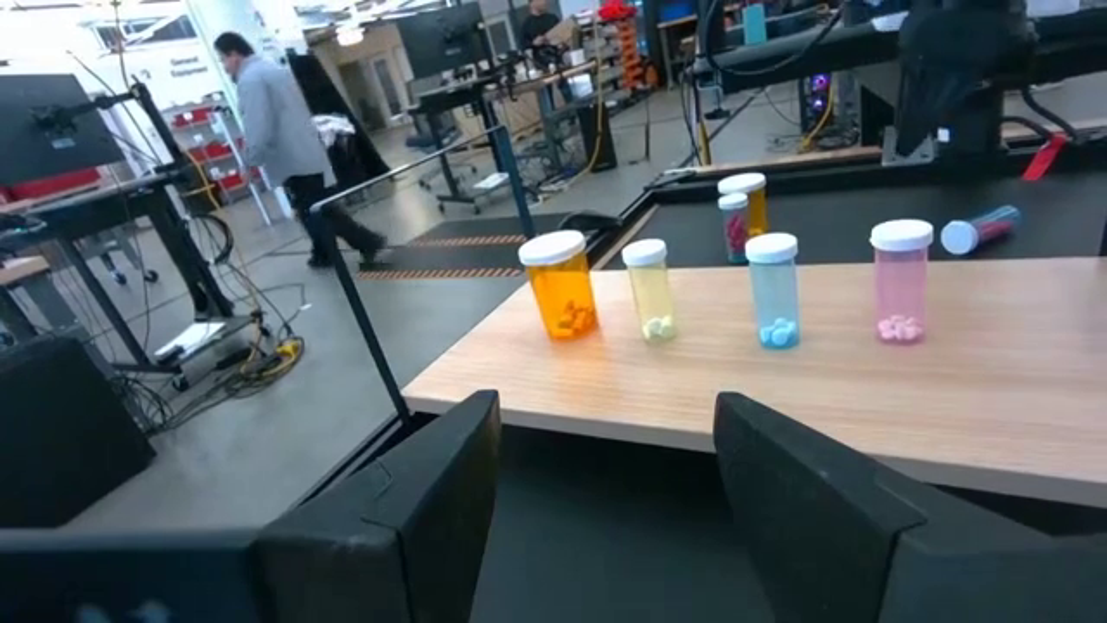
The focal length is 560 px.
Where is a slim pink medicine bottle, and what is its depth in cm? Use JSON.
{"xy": [902, 239], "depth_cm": 26.8}
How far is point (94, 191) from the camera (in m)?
2.15
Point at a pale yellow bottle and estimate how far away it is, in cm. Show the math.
Position in the image: (644, 253)
Opposite edges: (641, 240), (667, 339)
Size in the image = √((667 - 641)² + (339 - 240)²) = 102 px
True size ≈ 6.4 cm
Distance = focal length · true size / size in the image = 560 · 6.4 / 102 = 35.1 cm
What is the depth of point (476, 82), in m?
3.11
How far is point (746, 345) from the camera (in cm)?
32.6
